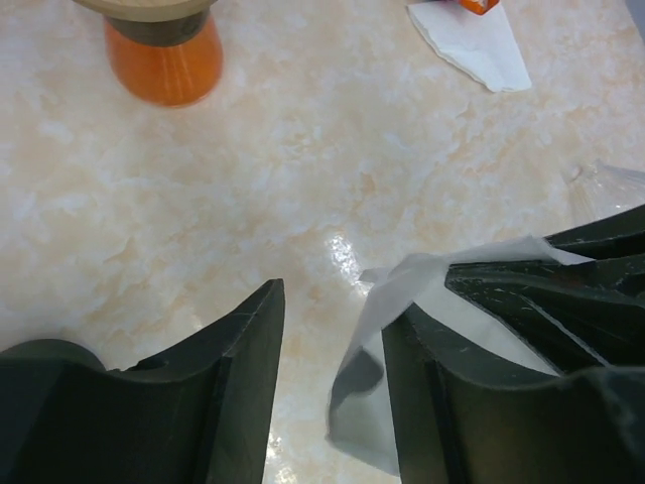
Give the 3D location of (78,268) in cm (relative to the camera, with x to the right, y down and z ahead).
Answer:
(-19.0, 2.0, 29.7)

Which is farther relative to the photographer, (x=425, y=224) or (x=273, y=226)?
(x=425, y=224)

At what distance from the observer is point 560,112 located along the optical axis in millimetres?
441

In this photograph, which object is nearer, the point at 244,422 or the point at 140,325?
the point at 244,422

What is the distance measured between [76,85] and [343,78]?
0.227 m

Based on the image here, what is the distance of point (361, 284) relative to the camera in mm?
355

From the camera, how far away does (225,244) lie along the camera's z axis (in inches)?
12.90

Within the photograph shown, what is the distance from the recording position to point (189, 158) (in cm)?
32.8

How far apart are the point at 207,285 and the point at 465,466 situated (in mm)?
283

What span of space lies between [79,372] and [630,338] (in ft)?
0.513

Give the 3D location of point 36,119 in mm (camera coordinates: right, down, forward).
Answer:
(-225, -95, 301)

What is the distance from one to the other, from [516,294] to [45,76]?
0.365m

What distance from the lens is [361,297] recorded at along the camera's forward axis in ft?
1.161

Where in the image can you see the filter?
[388,303]

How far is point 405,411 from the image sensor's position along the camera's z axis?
102 mm

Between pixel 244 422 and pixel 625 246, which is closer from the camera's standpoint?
pixel 244 422

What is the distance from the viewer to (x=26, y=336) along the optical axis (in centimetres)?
28.3

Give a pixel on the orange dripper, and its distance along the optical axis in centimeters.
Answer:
[163,55], 26.8 centimeters

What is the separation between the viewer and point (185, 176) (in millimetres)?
325
